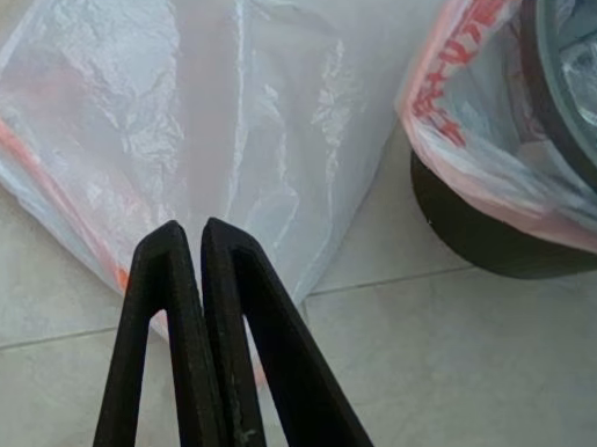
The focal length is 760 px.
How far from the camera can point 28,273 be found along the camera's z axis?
0.646 metres

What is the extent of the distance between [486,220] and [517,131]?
6.58 inches

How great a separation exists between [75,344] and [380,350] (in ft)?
0.874

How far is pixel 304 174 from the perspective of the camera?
670 mm

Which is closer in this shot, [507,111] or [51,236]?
[507,111]

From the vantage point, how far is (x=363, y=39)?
0.712 m

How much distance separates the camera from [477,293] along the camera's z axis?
697mm

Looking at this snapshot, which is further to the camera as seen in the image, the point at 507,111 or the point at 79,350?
the point at 79,350

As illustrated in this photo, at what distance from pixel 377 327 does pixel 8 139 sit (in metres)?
0.360

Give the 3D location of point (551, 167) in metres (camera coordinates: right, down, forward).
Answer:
(0.134, -0.030, 0.452)

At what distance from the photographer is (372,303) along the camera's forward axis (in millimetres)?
677

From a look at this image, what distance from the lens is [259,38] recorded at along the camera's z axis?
0.694 metres

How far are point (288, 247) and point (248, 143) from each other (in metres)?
0.097

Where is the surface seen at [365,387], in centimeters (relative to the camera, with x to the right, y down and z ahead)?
(5.4, 14.2, 65.9)

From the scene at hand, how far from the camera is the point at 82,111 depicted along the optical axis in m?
0.655

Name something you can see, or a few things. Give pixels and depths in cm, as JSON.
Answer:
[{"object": "new bag", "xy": [179, 86], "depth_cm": 65.5}, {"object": "black bin", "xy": [480, 241], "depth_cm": 65.6}]

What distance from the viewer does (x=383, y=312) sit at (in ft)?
2.221
